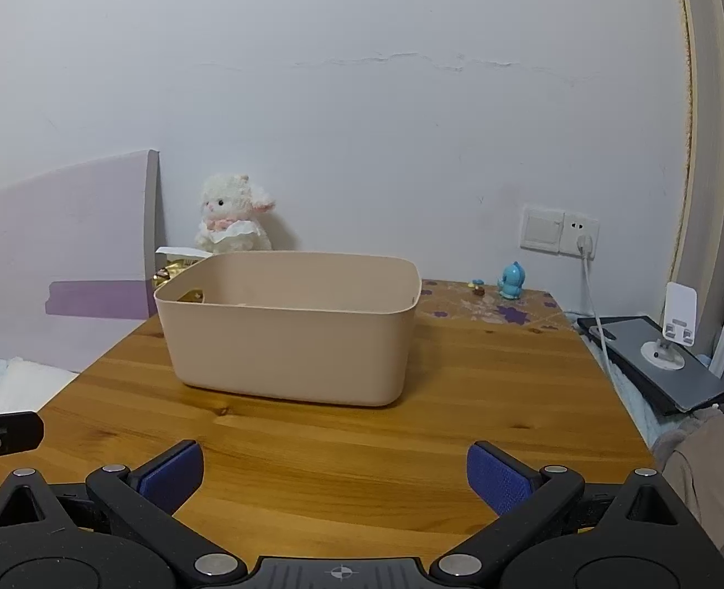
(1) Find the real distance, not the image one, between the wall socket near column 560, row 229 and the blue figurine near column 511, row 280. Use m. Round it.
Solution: 0.17 meters.
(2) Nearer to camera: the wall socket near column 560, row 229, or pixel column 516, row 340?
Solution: Pixel column 516, row 340.
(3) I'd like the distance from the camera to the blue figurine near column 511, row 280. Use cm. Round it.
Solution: 74 centimeters.
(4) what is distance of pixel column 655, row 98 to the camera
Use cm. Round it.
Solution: 63 centimeters.
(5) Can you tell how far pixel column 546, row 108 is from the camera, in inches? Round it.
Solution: 27 inches.
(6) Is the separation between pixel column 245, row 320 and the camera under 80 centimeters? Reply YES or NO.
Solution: YES.
